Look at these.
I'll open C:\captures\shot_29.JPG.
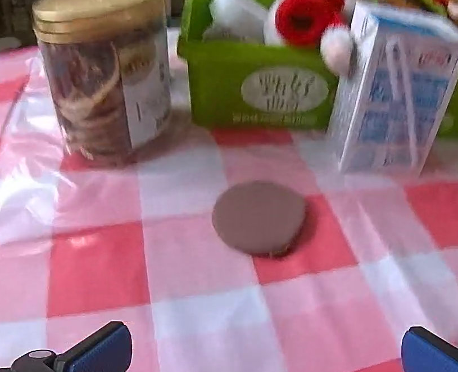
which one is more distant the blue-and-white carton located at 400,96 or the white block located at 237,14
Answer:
white block
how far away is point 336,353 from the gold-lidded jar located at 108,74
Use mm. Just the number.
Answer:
194
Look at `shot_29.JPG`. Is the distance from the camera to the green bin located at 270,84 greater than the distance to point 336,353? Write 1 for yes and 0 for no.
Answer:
1
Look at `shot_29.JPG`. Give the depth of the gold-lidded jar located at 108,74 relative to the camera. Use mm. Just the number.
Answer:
234
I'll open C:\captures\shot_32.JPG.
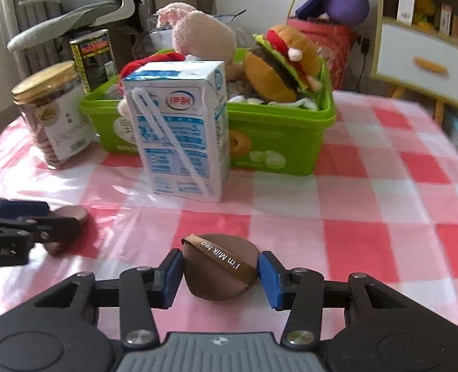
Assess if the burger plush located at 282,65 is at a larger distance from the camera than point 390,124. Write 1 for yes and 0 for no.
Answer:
0
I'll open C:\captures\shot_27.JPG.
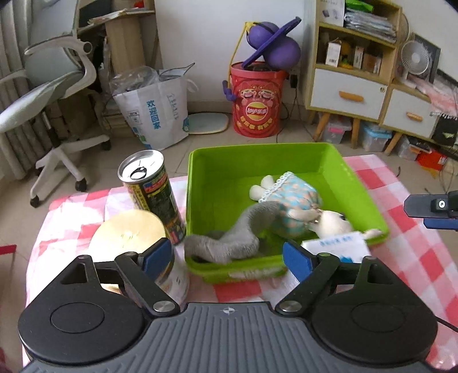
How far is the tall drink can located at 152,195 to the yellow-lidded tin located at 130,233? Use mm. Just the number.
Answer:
52
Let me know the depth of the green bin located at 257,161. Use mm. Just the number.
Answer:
364
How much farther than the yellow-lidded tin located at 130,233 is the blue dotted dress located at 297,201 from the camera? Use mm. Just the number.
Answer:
90
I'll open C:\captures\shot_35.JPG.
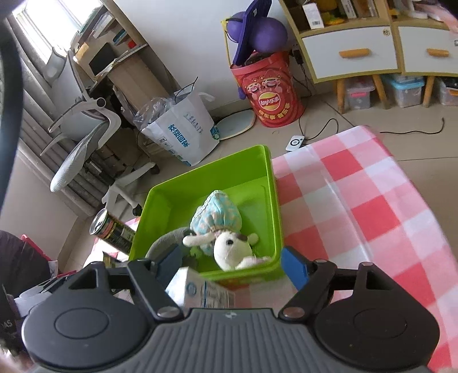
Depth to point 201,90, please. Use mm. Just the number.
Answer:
1205
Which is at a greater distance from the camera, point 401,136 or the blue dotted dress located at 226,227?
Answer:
point 401,136
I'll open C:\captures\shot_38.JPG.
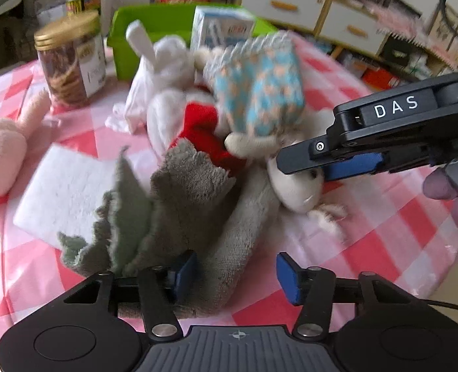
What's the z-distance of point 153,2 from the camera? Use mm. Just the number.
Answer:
945
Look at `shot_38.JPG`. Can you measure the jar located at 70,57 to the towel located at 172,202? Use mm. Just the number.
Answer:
219
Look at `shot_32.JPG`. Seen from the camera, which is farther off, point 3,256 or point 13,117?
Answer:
point 13,117
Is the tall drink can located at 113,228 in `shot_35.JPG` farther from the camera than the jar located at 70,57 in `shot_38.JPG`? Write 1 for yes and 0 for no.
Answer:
1
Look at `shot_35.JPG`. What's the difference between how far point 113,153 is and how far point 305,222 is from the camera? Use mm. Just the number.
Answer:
1253
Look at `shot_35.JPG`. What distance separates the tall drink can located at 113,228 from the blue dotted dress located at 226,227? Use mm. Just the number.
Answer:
204
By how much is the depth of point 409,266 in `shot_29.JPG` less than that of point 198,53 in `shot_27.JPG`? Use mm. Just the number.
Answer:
788
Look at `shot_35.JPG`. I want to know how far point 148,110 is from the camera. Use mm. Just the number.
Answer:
1005
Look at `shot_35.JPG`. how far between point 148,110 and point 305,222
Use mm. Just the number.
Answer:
1029
